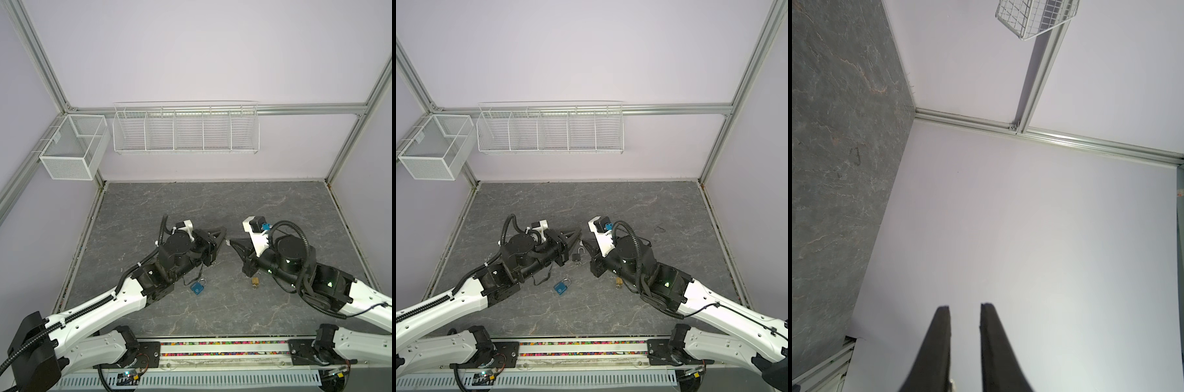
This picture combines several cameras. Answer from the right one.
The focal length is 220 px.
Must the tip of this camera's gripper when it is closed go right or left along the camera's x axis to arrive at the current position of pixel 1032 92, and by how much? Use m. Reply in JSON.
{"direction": "right", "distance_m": 0.132}

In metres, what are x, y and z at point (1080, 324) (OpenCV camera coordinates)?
(0.265, 0.354, 0.690)

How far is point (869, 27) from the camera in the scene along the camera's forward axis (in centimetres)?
41.5

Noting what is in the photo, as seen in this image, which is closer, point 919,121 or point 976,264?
point 976,264

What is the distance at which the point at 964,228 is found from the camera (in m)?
0.72

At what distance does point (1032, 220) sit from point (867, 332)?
1.956 ft

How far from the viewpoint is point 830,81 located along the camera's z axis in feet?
1.10

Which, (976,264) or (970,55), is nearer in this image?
(970,55)

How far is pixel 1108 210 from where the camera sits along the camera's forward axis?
0.80m

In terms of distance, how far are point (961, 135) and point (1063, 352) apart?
71.7 centimetres

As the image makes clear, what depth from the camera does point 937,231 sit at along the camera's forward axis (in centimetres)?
70.7

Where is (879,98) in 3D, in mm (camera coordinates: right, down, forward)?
(-264, -220, 502)

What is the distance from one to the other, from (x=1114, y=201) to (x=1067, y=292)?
13.11 inches

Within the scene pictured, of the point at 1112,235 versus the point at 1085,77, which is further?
the point at 1112,235

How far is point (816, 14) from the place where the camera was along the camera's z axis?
0.941 ft

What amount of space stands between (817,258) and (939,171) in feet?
1.49

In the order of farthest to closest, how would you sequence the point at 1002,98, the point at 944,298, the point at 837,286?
the point at 1002,98
the point at 944,298
the point at 837,286

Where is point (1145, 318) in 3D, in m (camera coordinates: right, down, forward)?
(0.458, 0.340, 0.717)

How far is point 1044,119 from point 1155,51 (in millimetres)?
306

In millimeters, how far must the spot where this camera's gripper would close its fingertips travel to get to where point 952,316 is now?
631

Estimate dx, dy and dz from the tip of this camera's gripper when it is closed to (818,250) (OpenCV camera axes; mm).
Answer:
(-307, 47, 284)

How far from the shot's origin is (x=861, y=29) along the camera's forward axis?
0.39 metres

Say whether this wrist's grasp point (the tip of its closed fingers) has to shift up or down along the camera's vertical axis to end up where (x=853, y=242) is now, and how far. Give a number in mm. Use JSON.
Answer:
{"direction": "down", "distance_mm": 57}

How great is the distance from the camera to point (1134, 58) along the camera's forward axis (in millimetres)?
544

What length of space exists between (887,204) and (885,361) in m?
0.41

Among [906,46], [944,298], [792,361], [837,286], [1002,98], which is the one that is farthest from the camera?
[1002,98]

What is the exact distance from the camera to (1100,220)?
2.575ft
